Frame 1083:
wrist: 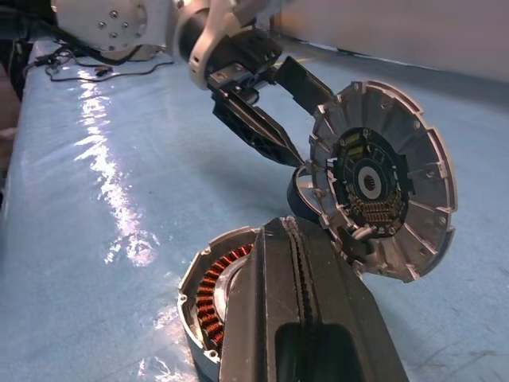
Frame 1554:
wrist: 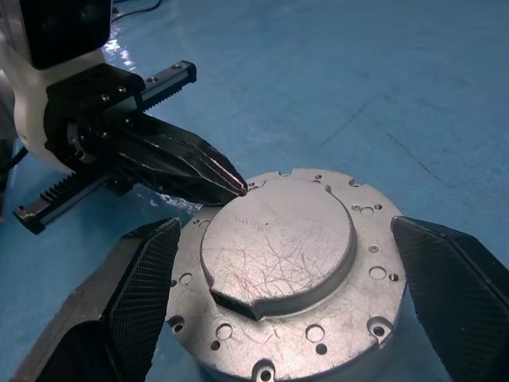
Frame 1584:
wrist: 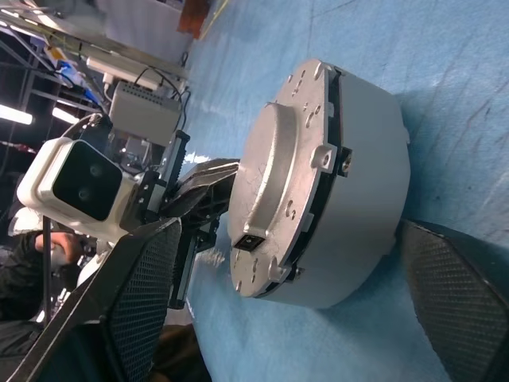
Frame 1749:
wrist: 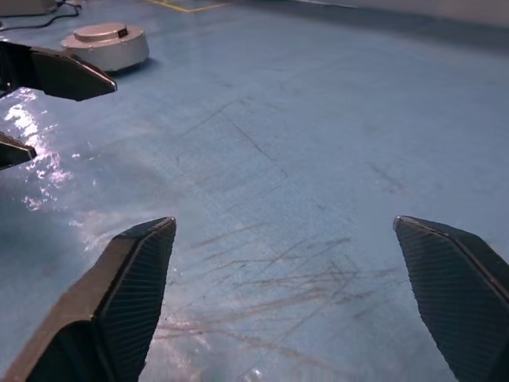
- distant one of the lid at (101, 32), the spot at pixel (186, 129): The lid at (101, 32)
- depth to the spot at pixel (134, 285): 7.1 cm
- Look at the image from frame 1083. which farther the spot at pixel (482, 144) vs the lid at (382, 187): The spot at pixel (482, 144)
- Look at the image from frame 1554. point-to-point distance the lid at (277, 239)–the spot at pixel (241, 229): 1.5 cm
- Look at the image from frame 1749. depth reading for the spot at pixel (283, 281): 14.5 cm
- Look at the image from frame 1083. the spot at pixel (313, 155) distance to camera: 16.3 cm
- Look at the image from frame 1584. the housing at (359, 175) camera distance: 8.8 cm
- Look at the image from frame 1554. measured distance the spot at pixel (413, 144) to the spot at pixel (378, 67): 9.8 cm
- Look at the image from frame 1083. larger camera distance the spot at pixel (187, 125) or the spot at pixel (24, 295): The spot at pixel (187, 125)
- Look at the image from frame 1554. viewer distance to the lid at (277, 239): 10.5 cm
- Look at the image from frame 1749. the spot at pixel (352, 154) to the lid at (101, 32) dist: 30.2 cm
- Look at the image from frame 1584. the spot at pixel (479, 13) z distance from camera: 10.0 cm
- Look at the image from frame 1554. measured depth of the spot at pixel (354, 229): 10.5 cm
